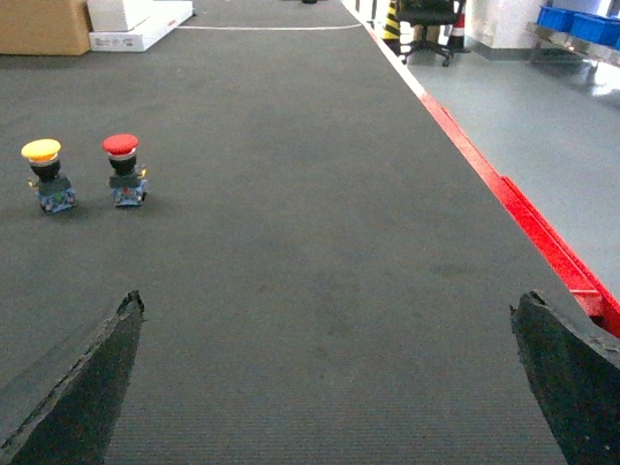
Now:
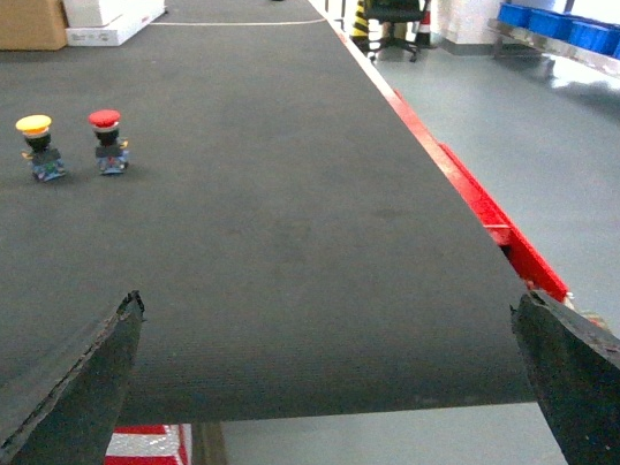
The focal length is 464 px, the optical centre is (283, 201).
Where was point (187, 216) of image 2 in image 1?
[211, 266]
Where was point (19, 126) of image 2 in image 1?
[25, 151]
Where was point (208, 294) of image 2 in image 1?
[235, 378]
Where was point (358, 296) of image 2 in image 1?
[422, 389]
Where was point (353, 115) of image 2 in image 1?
[398, 138]
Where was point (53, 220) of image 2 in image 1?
[58, 265]
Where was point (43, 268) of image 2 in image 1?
[40, 332]
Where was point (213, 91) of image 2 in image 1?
[242, 105]
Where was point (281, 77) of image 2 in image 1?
[316, 90]
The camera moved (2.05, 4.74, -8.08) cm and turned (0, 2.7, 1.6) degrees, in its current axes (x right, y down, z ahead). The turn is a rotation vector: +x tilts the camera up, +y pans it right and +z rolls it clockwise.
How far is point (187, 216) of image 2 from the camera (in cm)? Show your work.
Same point in image 1: (211, 266)
Lens distortion: small
Corrected for the turn = (211, 266) rotated by (0, -2.7, -1.6) degrees = (190, 269)
Parallax in y = 269 - 216 = 53 px
Pixels from centre = 269 - 201 = 68 px
Depth = (focal length × move down - pixels from centre × move ahead) / parallax = (464 × 4.74 - 68 × (-8.08)) / 53 = (2199.36 - (-549.44)) / 53 = 2748.8 / 53 = 51.9 cm
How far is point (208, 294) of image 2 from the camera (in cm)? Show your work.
Same point in image 1: (235, 378)
Lens distortion: small
Corrected for the turn = (235, 378) rotated by (0, -2.7, -1.6) degrees = (218, 381)
Parallax in y = 381 - 294 = 87 px
Pixels from centre = 381 - 201 = 180 px
Depth = (focal length × move down - pixels from centre × move ahead) / parallax = (464 × 4.74 - 180 × (-8.08)) / 87 = (2199.36 - (-1454.4)) / 87 = 3653.76 / 87 = 42.0 cm
